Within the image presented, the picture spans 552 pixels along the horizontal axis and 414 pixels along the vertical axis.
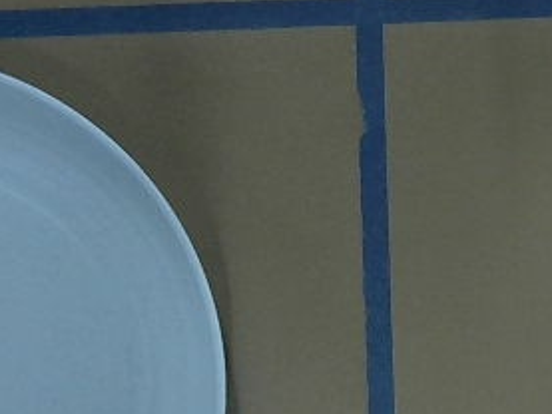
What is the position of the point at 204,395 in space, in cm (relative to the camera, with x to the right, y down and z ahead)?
(-2.5, 6.7, 32.8)

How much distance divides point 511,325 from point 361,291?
0.186 ft

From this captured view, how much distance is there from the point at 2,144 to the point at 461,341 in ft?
0.591

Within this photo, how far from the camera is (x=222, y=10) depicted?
34.1 centimetres

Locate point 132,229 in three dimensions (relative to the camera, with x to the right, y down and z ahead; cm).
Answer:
(-5.0, 0.8, 33.1)

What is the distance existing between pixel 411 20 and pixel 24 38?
0.141m

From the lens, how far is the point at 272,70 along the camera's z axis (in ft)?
1.114

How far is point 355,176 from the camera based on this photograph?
338mm

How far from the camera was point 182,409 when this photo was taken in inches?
13.08

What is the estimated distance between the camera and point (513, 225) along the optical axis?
333 mm

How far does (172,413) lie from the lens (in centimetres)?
33.4

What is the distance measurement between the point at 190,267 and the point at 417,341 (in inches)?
3.46

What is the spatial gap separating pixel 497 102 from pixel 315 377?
0.399 ft

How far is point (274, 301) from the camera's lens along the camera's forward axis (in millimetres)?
341

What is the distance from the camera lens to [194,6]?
1.120 feet

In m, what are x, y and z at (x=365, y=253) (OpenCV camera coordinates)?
(0.033, 0.017, 0.338)

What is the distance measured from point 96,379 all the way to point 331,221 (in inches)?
4.10

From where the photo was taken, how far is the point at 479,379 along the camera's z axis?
1.099ft
